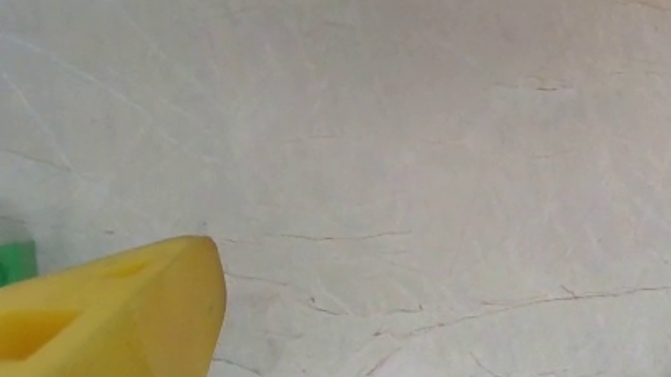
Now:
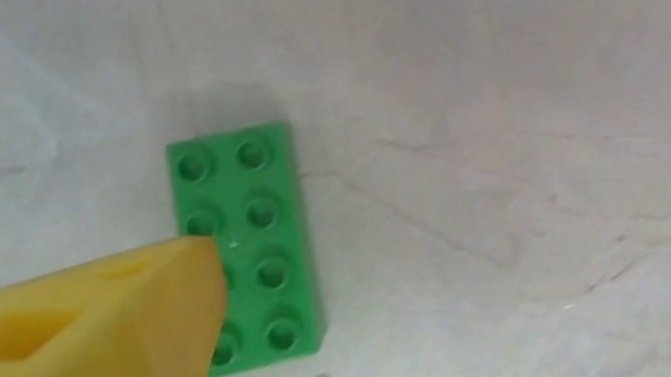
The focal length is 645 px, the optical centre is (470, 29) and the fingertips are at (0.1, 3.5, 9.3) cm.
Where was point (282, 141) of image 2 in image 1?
[21, 262]
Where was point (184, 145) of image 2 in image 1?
out of view
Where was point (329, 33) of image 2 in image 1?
[85, 146]
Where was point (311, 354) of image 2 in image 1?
out of view
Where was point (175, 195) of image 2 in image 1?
out of view
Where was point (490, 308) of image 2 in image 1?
out of view
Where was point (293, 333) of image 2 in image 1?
out of view
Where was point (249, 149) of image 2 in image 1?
out of view
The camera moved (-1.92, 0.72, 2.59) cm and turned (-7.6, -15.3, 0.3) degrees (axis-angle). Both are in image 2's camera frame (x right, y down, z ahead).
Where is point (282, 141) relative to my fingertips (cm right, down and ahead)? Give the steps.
Same point in image 1: (21, 262)
Lens distortion: too large to triangulate
Depth by eye ~ 18.1 cm
Right of the camera = (x - centre x) * depth / focal length = (282 - 470) * 18.1 / 645 = -5.3 cm
Down from the camera = (y - centre y) * depth / focal length = (141 - 29) * 18.1 / 645 = 3.1 cm
From the fingertips = (right, down, depth) - fingertips = (-5.3, 3.1, 18.1) - (0.1, 3.5, 9.3) = (-5.4, -0.4, 8.8) cm
Would the fingertips close on that exact spot? no
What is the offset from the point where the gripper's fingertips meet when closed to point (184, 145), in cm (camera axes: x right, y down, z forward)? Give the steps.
Same point in image 1: out of view, so can't triangulate
Depth by eye ~ 17.6 cm
Right of the camera = (x - centre x) * depth / focal length = (184 - 470) * 17.6 / 645 = -7.8 cm
Down from the camera = (y - centre y) * depth / focal length = (145 - 29) * 17.6 / 645 = 3.2 cm
From the fingertips = (right, down, depth) - fingertips = (-7.8, 3.2, 17.6) - (0.1, 3.5, 9.3) = (-7.9, -0.3, 8.3) cm
Would the fingertips close on that exact spot? no
